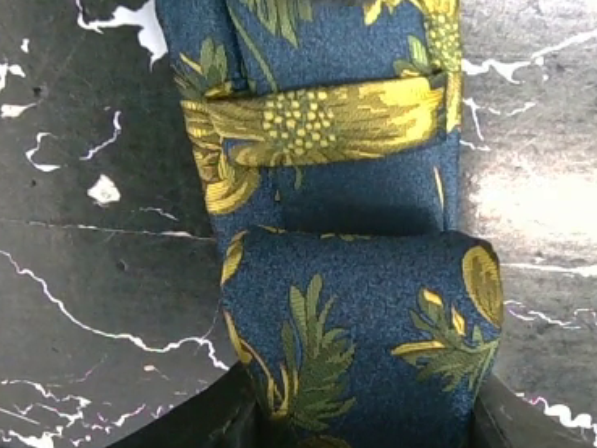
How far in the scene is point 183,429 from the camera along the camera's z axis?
0.290ft

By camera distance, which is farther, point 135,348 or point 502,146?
point 135,348

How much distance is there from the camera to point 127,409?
16.6 centimetres

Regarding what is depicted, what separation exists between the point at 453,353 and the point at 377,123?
0.043 meters

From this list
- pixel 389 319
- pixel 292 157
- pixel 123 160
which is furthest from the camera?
pixel 123 160

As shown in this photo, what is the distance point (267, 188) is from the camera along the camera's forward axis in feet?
0.406

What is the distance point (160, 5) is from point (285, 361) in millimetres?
65

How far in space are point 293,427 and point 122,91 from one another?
7.6cm

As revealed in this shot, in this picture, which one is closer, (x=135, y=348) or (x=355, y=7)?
(x=355, y=7)

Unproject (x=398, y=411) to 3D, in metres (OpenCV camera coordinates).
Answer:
(0.016, 0.029, 0.096)

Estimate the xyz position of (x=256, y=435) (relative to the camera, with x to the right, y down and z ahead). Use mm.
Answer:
(-6, 29, 86)

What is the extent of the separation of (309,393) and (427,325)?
21 mm

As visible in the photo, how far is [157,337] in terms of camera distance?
0.512 feet

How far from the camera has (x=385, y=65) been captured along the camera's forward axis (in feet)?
0.362

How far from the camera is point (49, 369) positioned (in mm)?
162

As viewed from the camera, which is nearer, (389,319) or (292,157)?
(389,319)

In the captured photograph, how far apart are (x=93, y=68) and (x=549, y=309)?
112 millimetres

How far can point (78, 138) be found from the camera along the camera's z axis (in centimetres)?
13.8

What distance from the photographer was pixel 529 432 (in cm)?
8.4

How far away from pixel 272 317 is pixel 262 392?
12 millimetres

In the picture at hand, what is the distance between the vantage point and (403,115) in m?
0.112

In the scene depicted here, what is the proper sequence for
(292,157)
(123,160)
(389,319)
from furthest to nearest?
(123,160)
(292,157)
(389,319)

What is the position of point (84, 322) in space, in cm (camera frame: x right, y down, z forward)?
(-5.0, 2.4, 15.6)
